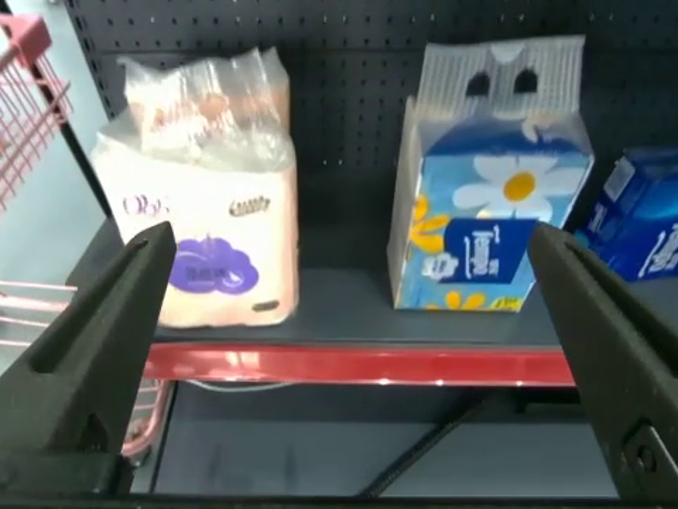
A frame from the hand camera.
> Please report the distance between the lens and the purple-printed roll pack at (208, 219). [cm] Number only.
36.8
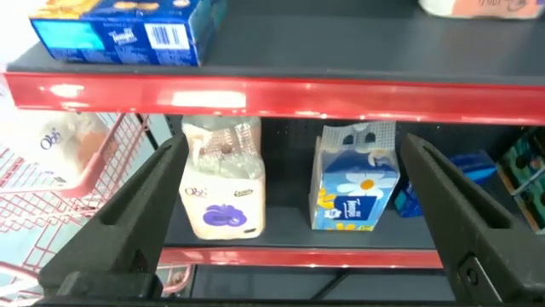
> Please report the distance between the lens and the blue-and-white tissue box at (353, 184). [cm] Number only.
47.2
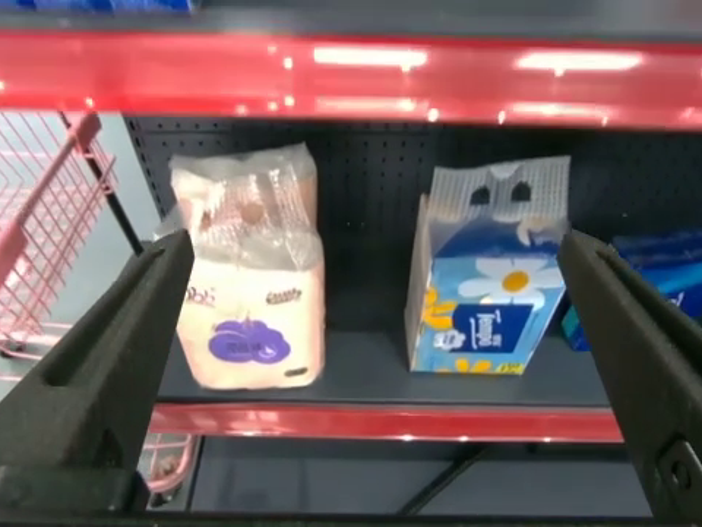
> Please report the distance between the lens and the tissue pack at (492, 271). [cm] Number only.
42.8
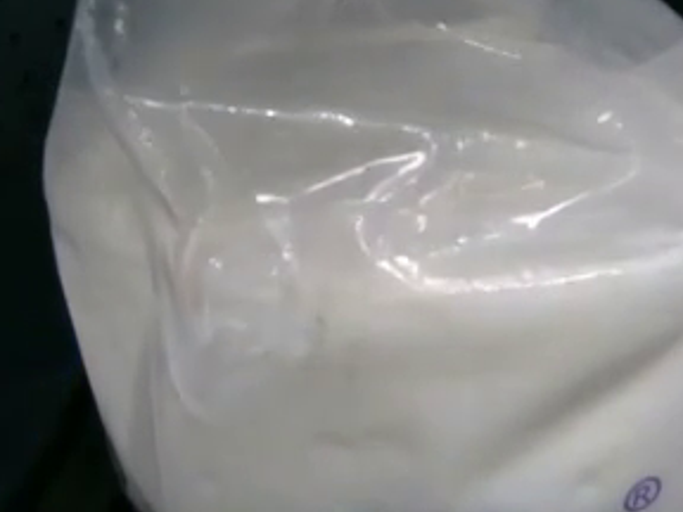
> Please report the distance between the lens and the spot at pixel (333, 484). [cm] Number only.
7.5
